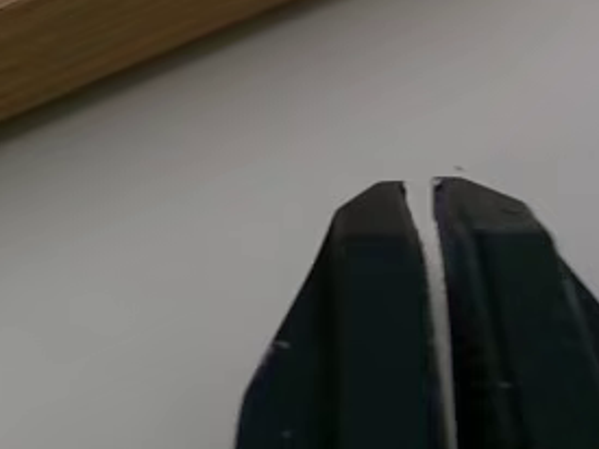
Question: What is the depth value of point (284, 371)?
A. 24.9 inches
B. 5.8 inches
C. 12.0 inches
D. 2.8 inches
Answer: D. 2.8 inches

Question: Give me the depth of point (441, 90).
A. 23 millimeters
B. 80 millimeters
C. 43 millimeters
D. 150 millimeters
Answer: D. 150 millimeters

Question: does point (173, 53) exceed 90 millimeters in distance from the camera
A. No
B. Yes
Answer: B. Yes

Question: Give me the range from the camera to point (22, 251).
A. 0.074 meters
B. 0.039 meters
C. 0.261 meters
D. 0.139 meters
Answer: D. 0.139 meters

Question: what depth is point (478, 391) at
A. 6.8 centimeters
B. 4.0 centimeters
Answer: A. 6.8 centimeters

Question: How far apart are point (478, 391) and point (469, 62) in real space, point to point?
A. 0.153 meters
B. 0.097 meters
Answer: B. 0.097 meters

